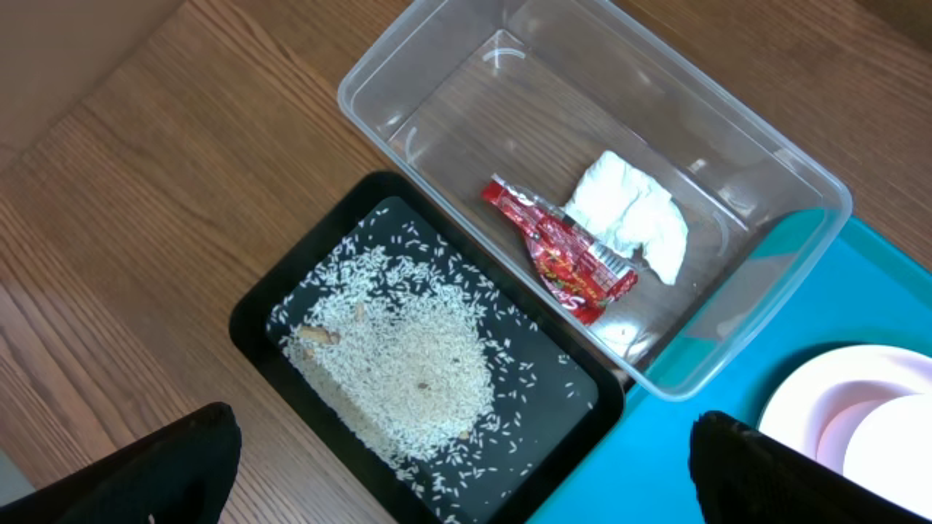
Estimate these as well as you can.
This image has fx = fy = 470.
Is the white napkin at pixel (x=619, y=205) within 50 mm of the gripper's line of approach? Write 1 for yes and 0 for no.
0

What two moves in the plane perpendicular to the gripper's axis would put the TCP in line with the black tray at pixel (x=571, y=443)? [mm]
right by 83, down by 222

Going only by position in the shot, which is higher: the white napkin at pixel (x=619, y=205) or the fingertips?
the white napkin at pixel (x=619, y=205)

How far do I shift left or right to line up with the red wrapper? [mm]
right by 92

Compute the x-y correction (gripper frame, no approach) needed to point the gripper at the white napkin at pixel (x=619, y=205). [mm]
right by 119, down by 50

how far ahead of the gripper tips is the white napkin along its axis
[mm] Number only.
284

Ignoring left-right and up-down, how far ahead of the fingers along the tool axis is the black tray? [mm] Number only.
205

